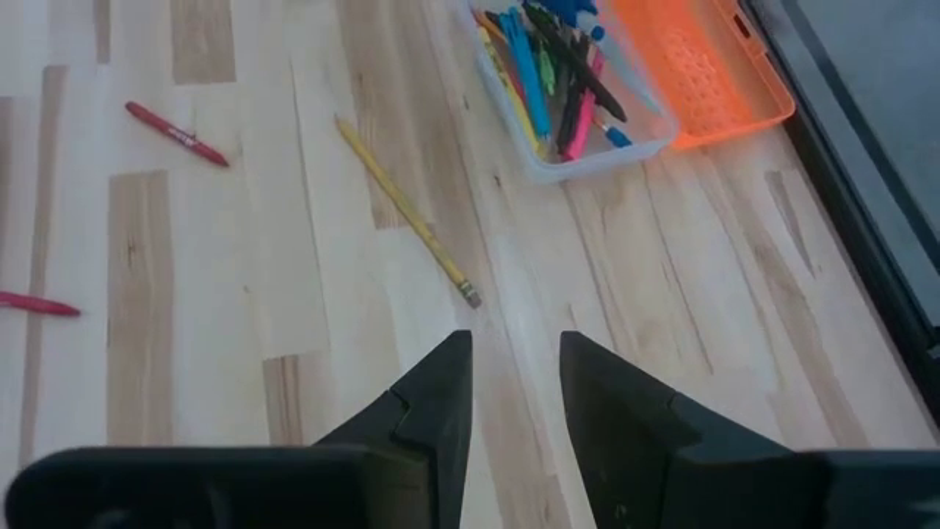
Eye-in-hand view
After flipping this image so left swaps with right, is the red crayon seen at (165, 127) on the left or right?
A: left B: right
B: right
Suppose someone pokes the red crayon so it slides left in the picture; does it go away from the centre or toward the centre of the frame?
A: toward the centre B: away from the centre
B: away from the centre
